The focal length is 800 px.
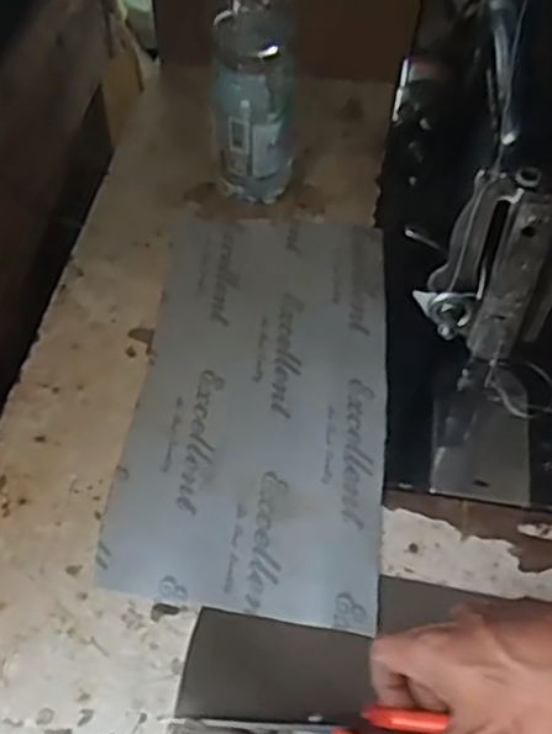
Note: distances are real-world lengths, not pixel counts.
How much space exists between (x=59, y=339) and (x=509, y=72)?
1.204 feet

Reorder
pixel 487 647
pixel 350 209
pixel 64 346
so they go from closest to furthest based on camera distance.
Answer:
pixel 487 647
pixel 64 346
pixel 350 209

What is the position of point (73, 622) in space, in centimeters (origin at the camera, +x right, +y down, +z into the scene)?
(-12.4, 15.7, 48.1)

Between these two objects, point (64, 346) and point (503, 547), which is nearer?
point (503, 547)

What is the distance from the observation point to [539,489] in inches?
21.08

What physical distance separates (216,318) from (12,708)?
311mm

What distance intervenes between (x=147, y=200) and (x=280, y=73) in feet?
0.566

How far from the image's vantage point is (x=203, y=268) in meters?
0.659

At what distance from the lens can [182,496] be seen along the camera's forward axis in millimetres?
531

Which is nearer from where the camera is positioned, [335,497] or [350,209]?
[335,497]

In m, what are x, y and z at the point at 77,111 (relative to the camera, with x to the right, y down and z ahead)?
(-0.259, -0.330, 1.030)

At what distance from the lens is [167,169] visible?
0.737 m

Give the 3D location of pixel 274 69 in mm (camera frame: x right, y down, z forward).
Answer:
(-2, -223, 605)

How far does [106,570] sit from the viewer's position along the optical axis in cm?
50.0

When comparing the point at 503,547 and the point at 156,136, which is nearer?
the point at 503,547

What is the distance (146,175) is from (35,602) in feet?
1.333

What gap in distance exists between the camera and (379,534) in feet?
1.690

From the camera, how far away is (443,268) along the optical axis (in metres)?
0.495

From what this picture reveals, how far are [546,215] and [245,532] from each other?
262 millimetres

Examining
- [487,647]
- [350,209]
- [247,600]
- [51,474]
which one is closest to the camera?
[487,647]

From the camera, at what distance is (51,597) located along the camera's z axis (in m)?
0.489

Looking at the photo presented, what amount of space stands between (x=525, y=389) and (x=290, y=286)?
194 mm

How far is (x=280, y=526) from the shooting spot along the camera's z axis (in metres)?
0.517
